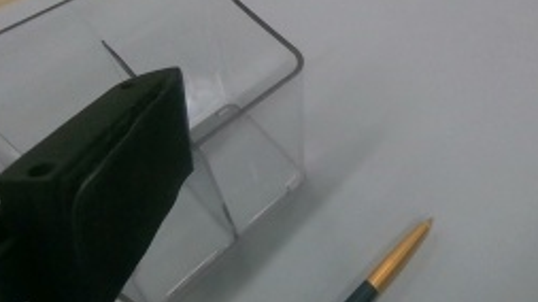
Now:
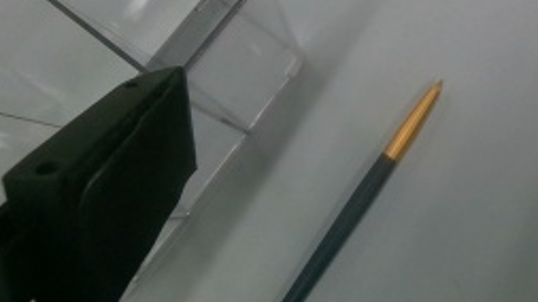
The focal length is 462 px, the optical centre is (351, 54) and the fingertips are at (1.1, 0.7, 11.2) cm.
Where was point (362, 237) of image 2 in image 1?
out of view
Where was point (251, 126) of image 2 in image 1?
[242, 229]
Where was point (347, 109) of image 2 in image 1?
[338, 229]
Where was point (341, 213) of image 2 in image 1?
out of view
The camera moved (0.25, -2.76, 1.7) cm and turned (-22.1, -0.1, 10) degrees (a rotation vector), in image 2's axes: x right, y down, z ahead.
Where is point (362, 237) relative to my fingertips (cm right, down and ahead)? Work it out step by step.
In image 1: out of view, so can't triangulate
Depth by eye ≈ 18.4 cm
Right of the camera = (x - centre x) * depth / focal length = (362 - 351) * 18.4 / 462 = 0.4 cm
Down from the camera = (y - centre y) * depth / focal length = (237 - 54) * 18.4 / 462 = 7.3 cm
From the fingertips = (right, down, depth) - fingertips = (0.4, 7.3, 18.4) - (1.1, 0.7, 11.2) = (-0.7, 6.6, 7.2) cm
Would the fingertips close on that exact spot? no
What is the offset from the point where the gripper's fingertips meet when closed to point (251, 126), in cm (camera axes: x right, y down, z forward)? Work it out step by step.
In image 1: (242, 229)
Lens distortion: small
With the camera's turn undone = (242, 229) rotated by (22.1, 0.1, -10) degrees = (265, 59)
Parallax in y = 59 - 126 = -67 px
Pixels from centre = 59 - 54 = 5 px
Depth = (focal length * move down - pixels from centre * move ahead) / parallax = (462 * (-2.76) - 5 * 1.7) / (-67) = (-1275.12 - 8.5) / (-67) = -1283.62 / (-67) = 19.2 cm
Right of the camera = (x - centre x) * depth / focal length = (251 - 351) * 19.2 / 462 = -4.2 cm
Down from the camera = (y - centre y) * depth / focal length = (126 - 54) * 19.2 / 462 = 3.0 cm
From the fingertips = (right, down, depth) - fingertips = (-4.2, 3.0, 19.2) - (1.1, 0.7, 11.2) = (-5.3, 2.3, 8.0) cm
Would the fingertips close on that exact spot? no
